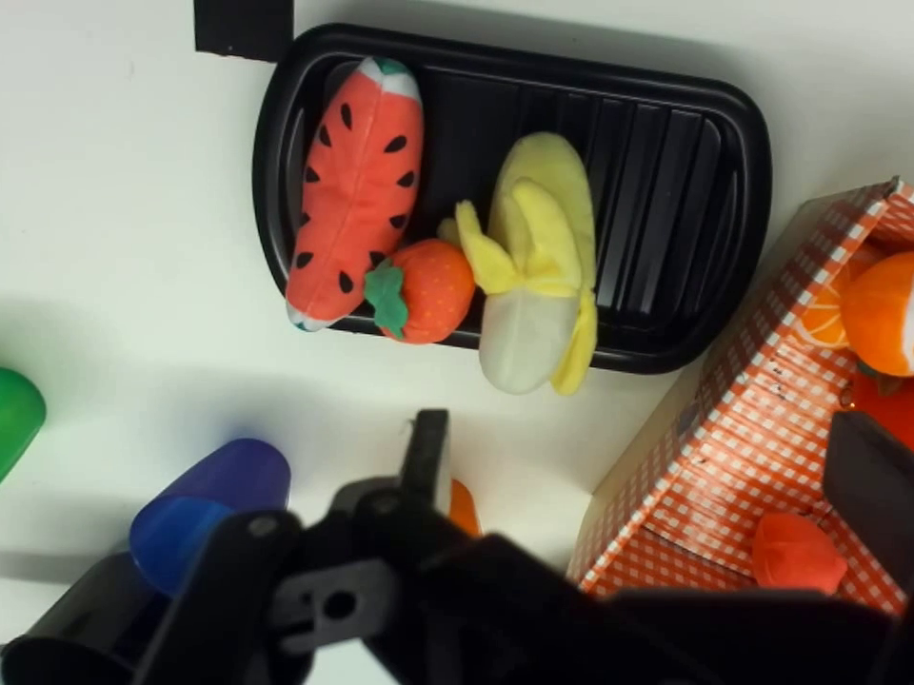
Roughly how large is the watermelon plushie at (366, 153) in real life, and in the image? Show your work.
Real span ≈ 12.9 cm
Edges: (328, 325), (387, 59)
Span in pixels = sqrt((387 - 328)^2 + (325 - 59)^2) = 272 px
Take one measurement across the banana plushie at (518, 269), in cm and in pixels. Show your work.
Real span ≈ 11.9 cm
Edges: (514, 145), (522, 393)
Span in pixels = sqrt((522 - 514)^2 + (393 - 145)^2) = 248 px
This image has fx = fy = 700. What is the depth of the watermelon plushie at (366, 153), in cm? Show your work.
Distance from the camera = focal length * real span / span in pixels = 700 * 12.9 / 272 = 33.2 cm
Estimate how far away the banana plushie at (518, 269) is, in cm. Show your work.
Distance from the camera = focal length * real span / span in pixels = 700 * 11.9 / 248 = 33.6 cm
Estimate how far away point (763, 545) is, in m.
0.421
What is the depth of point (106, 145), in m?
0.381
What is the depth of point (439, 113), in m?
0.359
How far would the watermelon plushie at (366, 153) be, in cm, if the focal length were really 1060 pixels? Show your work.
Distance from the camera = focal length * real span / span in pixels = 1060 * 12.9 / 272 = 50.3 cm
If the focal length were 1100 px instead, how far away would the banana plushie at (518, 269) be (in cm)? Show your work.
Distance from the camera = focal length * real span / span in pixels = 1100 * 11.9 / 248 = 52.8 cm
